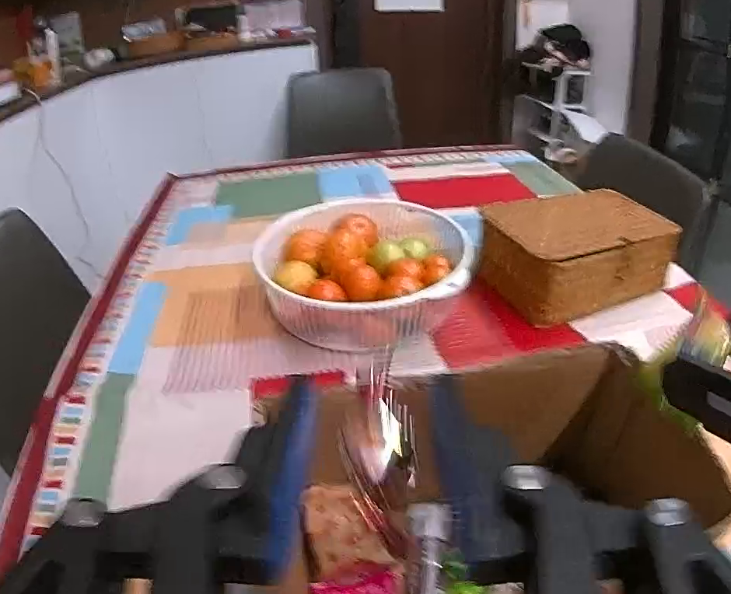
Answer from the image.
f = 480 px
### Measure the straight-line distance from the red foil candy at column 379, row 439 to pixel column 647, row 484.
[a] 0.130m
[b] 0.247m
[b]

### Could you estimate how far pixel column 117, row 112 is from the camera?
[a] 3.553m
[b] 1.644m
[b]

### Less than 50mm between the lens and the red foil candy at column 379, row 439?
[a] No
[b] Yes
[a]

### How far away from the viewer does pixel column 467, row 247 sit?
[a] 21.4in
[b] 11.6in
[a]

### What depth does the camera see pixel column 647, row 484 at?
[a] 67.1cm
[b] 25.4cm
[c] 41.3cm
[b]

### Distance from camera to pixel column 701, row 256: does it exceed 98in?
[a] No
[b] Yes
[a]

